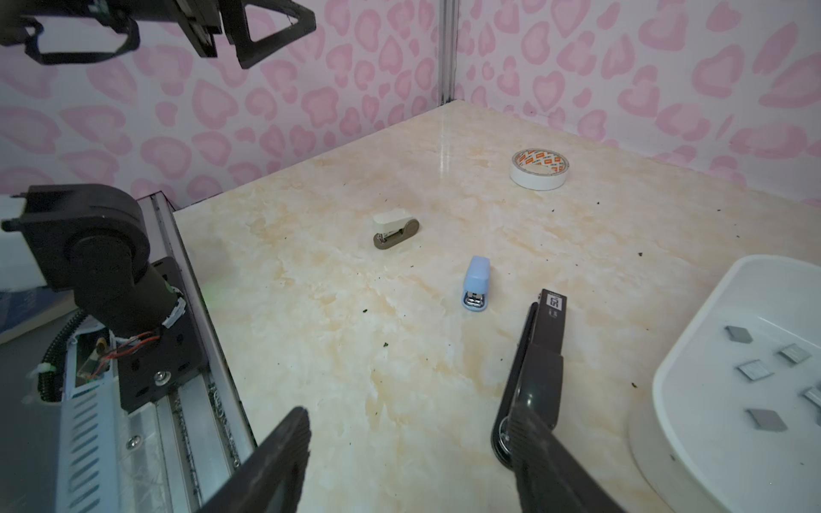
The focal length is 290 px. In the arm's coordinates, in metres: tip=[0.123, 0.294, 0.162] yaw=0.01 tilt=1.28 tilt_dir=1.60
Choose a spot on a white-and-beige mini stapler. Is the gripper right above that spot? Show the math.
White-and-beige mini stapler: at (394, 229)
Spot straight below the gripper: (421, 505)
Offset right in the picture ≈ -0.023 m
Offset up in the picture ≈ 0.268 m
Picture right, in the arm's axes = (cos(yaw), sin(yaw)) = (cos(0.01), sin(0.01)) = (1.000, 0.010)
Picture up, in the arm's axes = (-sin(yaw), cos(yaw)) = (-0.010, 1.000)
Move = offset right × picture right + offset up × picture up = -0.023 × (1.000, 0.010) + 0.268 × (-0.010, 1.000) = (-0.026, 0.268) m
New position = tip + move = (0.123, 0.294) + (-0.026, 0.268) = (0.097, 0.562) m
Length of the move = √((-0.026)² + 0.268²) = 0.269 m
Lined up (within 0.02 m)? 0.269 ≥ 0.02, so no
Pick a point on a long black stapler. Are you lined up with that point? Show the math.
Long black stapler: at (540, 355)
Spot straight below the gripper: (421, 505)
Offset right in the picture ≈ 0.097 m
Offset up in the picture ≈ 0.076 m
Picture right, in the arm's axes = (cos(yaw), sin(yaw)) = (cos(0.01), sin(0.01)) = (1.000, 0.010)
Picture up, in the arm's axes = (-sin(yaw), cos(yaw)) = (-0.010, 1.000)
Move = offset right × picture right + offset up × picture up = 0.097 × (1.000, 0.010) + 0.076 × (-0.010, 1.000) = (0.096, 0.077) m
New position = tip + move = (0.123, 0.294) + (0.096, 0.077) = (0.219, 0.371) m
Length of the move = √(0.096² + 0.077²) = 0.123 m
Lined up (within 0.02 m)? 0.123 ≥ 0.02, so no
